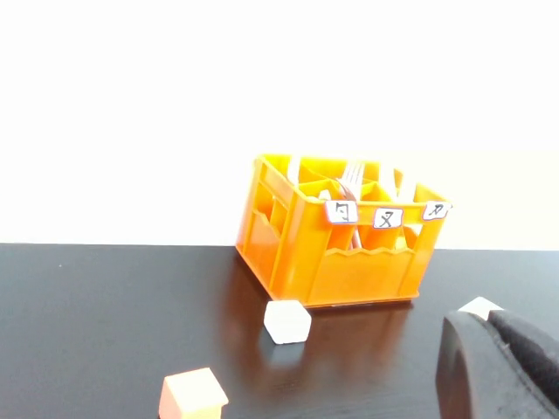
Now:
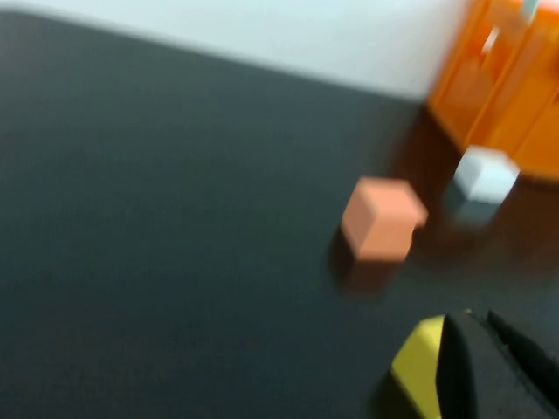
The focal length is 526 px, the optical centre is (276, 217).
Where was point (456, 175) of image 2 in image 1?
[265, 323]
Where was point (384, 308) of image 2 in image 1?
out of view
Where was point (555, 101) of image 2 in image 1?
[329, 246]
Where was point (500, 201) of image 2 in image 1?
[304, 339]
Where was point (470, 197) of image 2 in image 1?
[278, 342]
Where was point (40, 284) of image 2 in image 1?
out of view
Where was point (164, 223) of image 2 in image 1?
out of view
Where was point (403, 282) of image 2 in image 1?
out of view
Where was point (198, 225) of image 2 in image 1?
out of view
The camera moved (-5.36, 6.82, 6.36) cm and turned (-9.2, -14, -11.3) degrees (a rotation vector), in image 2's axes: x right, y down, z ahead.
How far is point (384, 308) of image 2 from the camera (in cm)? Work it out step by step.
Same point in image 1: out of view, so can't triangulate
Depth ≈ 31.5 cm
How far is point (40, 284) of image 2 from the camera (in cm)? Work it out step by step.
Same point in image 1: out of view, so can't triangulate
Depth ≈ 26.4 cm
